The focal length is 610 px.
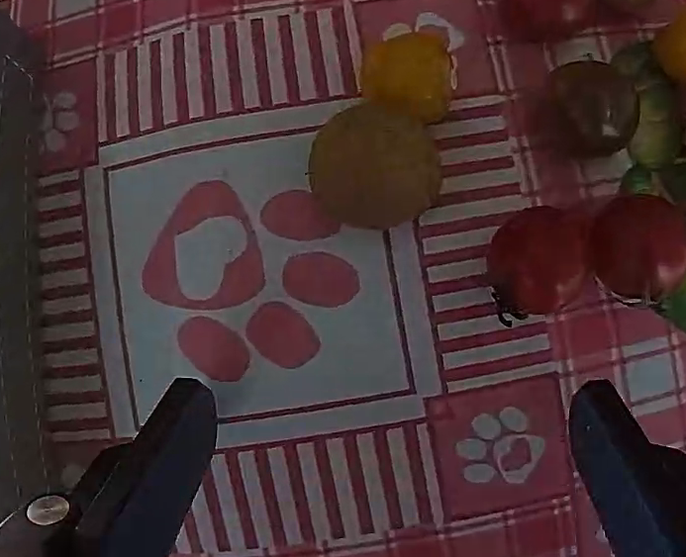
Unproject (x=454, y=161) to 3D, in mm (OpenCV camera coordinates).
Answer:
(25, -26, 133)

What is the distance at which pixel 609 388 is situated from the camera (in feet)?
0.342

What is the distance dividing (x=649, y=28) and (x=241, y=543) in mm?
160

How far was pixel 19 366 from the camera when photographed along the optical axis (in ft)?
0.391

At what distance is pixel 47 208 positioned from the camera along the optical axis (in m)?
0.138

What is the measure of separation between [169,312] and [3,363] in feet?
0.130

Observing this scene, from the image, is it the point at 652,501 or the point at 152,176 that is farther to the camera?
the point at 152,176

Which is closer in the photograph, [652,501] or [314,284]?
[652,501]

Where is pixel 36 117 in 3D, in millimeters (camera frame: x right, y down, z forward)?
(-78, -39, 136)

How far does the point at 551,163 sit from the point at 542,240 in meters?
0.026

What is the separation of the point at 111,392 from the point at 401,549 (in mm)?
74

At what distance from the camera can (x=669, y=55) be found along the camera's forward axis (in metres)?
0.121

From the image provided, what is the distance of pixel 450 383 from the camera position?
0.129m

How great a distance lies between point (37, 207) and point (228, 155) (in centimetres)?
5.0

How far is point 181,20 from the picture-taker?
138mm

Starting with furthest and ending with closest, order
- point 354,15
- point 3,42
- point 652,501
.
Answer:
point 354,15, point 3,42, point 652,501

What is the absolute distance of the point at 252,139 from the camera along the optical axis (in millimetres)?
135

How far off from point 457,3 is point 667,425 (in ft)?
0.372

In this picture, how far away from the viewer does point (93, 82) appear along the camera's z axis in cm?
14.0

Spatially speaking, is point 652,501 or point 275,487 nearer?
point 652,501

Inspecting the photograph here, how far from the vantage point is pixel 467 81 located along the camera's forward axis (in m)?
0.134

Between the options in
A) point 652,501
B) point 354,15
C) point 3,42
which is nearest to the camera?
point 652,501

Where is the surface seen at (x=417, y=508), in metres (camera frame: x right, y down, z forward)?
(0.016, 0.051, 0.128)
